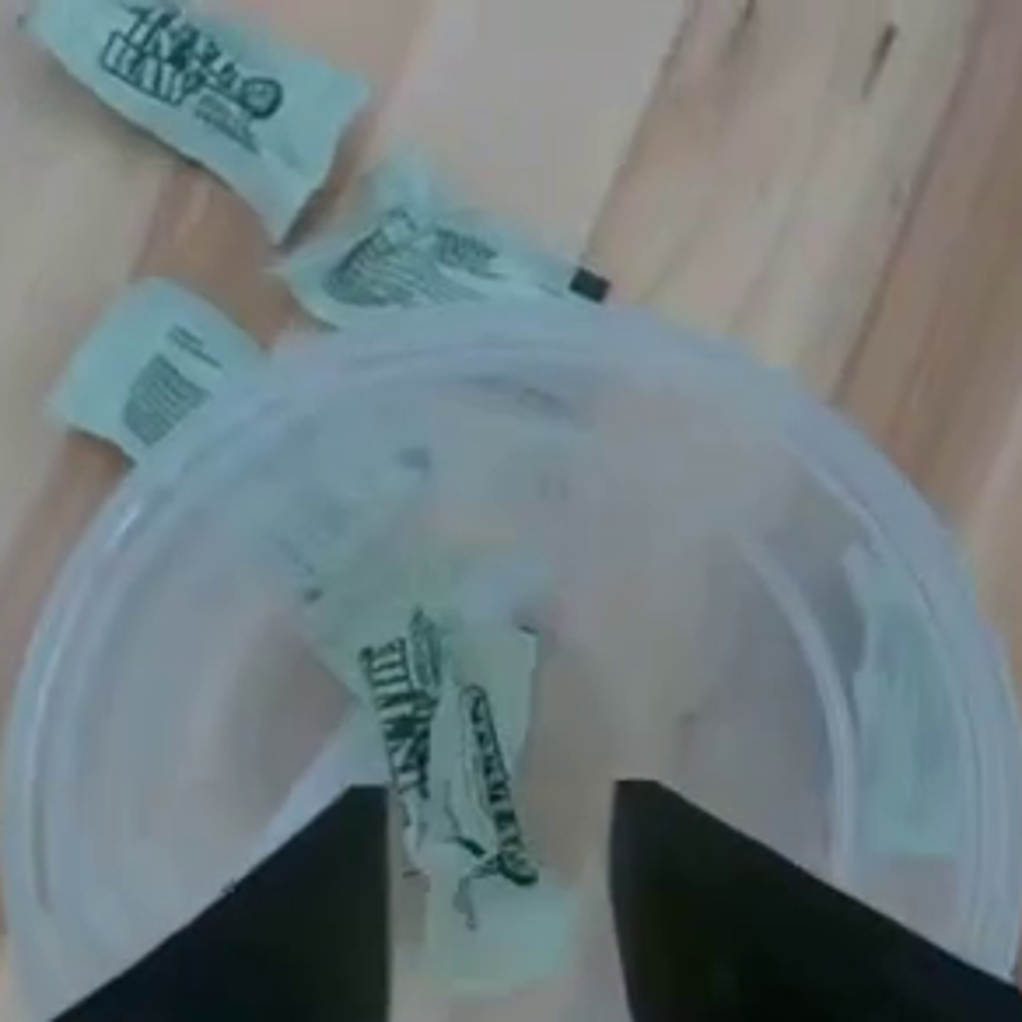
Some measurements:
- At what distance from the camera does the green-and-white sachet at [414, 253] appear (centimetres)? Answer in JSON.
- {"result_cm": 20.0}
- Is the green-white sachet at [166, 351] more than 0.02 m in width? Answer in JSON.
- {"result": true}
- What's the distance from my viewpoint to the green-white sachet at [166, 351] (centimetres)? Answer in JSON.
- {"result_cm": 19.6}
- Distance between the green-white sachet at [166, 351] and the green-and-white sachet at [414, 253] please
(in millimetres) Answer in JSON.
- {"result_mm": 47}
